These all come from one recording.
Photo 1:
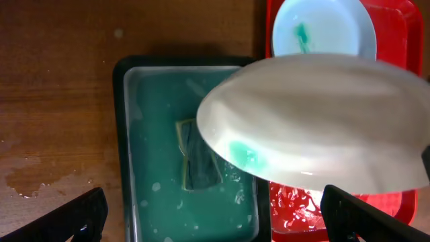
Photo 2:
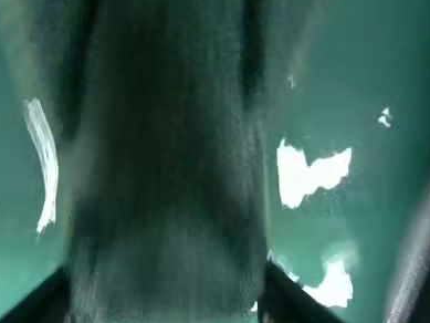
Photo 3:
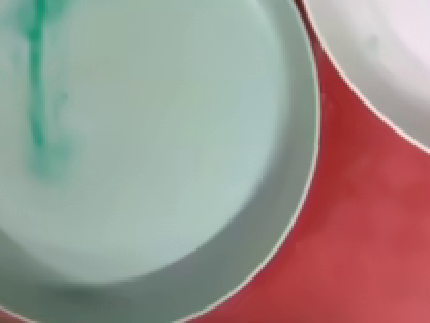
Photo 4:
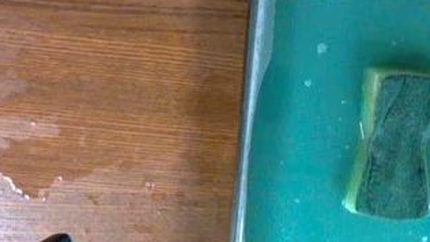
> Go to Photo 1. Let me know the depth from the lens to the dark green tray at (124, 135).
~0.280 metres.
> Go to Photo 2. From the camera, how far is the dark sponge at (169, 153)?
~0.082 metres.
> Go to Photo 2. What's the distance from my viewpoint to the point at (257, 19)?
~0.081 metres.
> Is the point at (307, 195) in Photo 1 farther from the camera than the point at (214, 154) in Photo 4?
Yes.
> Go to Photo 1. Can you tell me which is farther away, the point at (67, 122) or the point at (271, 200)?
The point at (271, 200).
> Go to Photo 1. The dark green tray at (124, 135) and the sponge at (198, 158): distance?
~0.100 metres.
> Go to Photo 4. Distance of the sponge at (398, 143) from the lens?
~0.264 metres.
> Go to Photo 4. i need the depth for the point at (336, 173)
~0.283 metres.
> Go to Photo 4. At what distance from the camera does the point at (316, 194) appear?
~0.287 metres.
